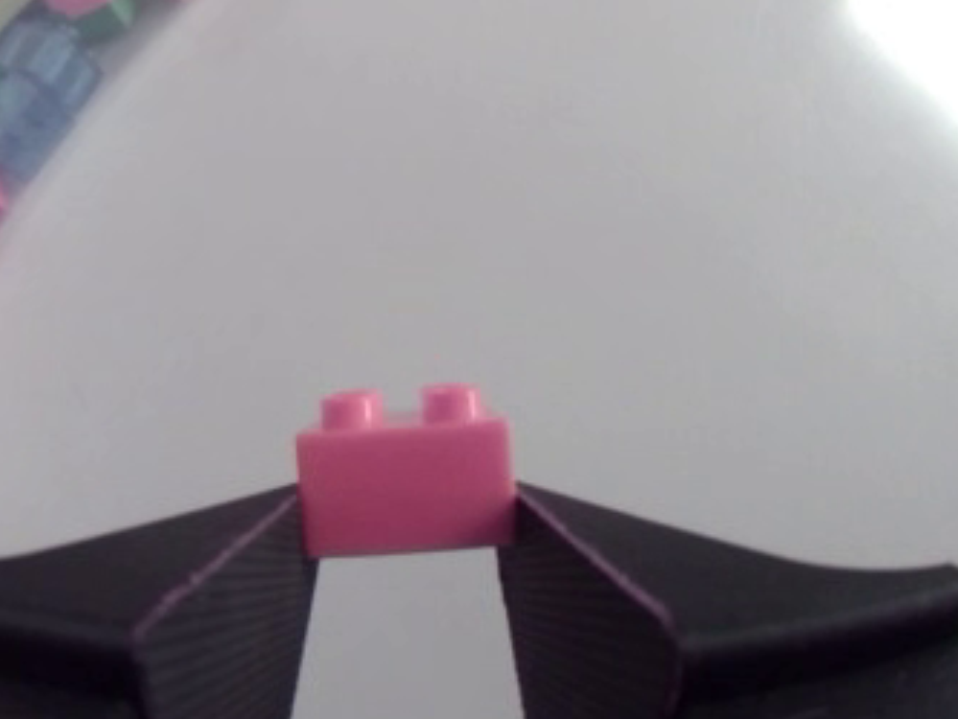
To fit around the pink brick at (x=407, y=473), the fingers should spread 21 millimeters.
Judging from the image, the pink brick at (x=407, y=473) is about 32 millimeters long.
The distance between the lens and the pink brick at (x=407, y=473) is 97 millimeters.
